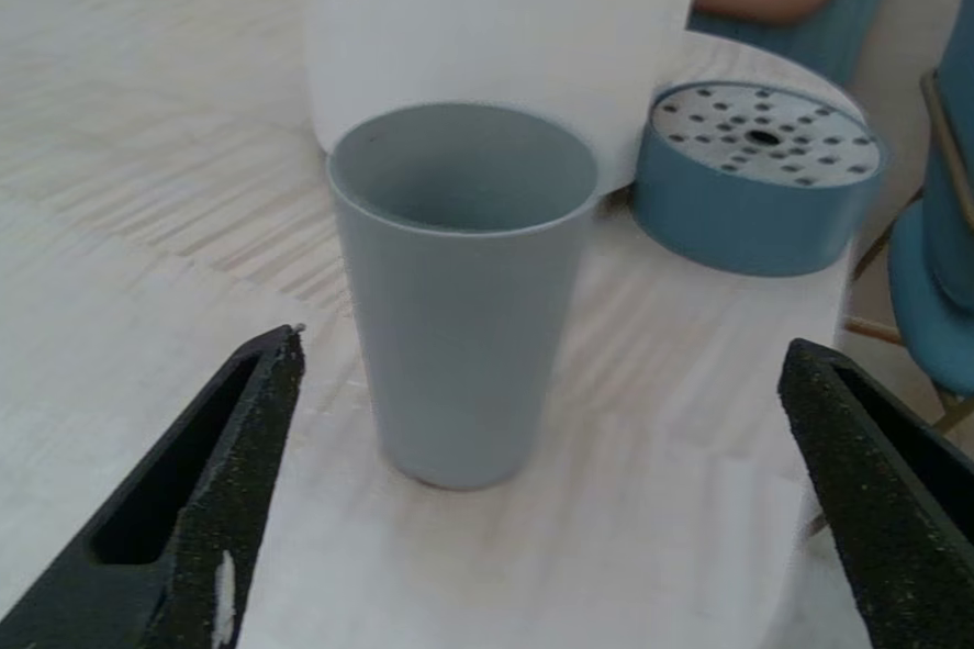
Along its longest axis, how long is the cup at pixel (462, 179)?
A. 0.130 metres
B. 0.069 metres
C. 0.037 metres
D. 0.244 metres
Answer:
A. 0.130 metres
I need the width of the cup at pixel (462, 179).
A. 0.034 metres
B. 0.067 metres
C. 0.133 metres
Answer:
B. 0.067 metres
